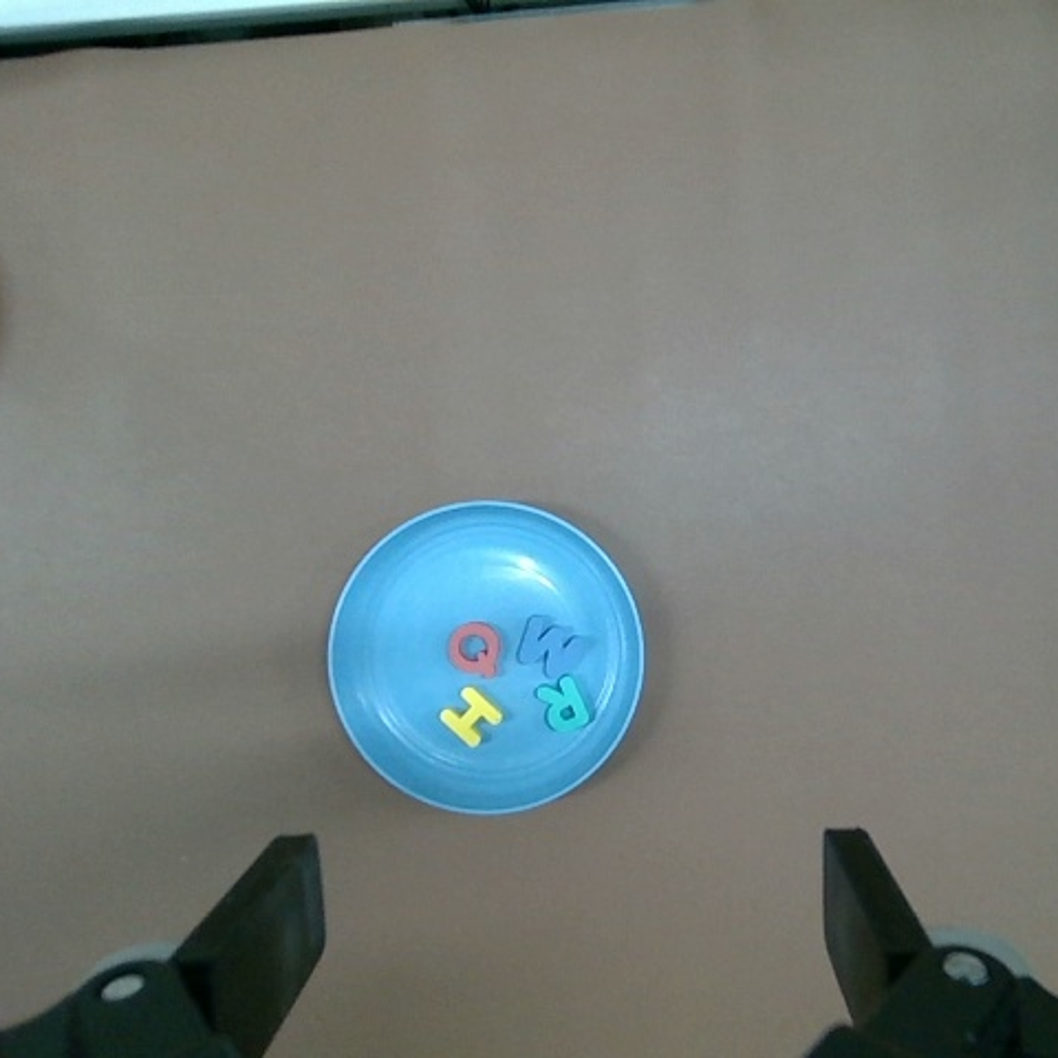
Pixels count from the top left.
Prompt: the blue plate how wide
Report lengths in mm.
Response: 197 mm

